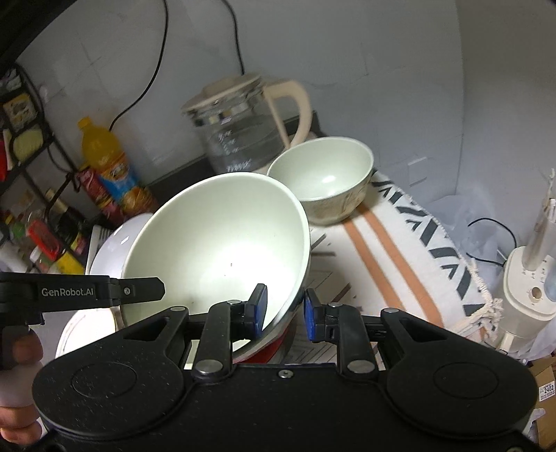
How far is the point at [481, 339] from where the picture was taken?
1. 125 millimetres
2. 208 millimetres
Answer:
2
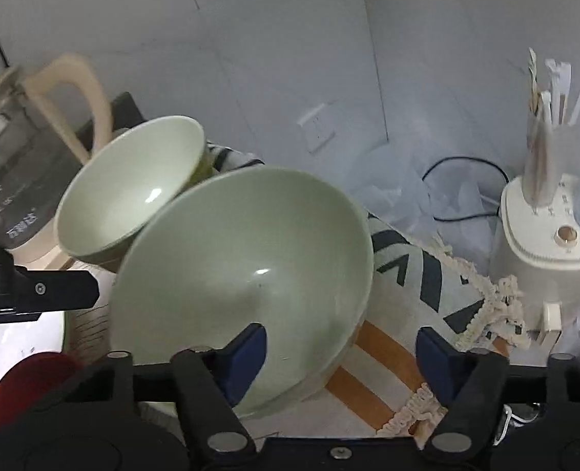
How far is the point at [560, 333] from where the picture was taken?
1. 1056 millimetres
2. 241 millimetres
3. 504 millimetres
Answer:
3
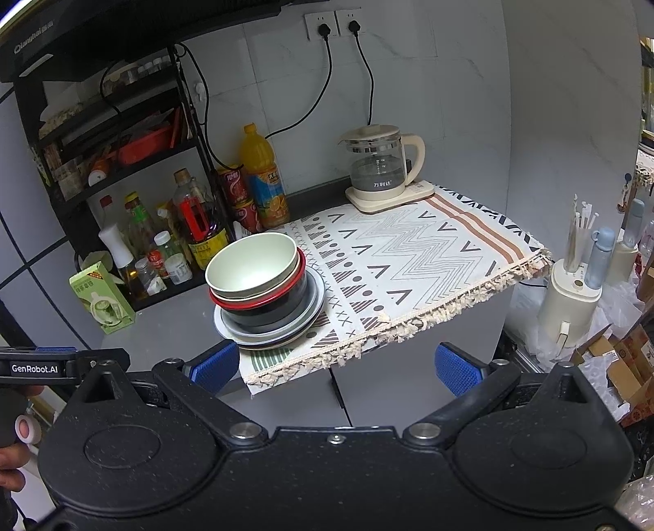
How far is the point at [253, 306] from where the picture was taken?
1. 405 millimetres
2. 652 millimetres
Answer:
1
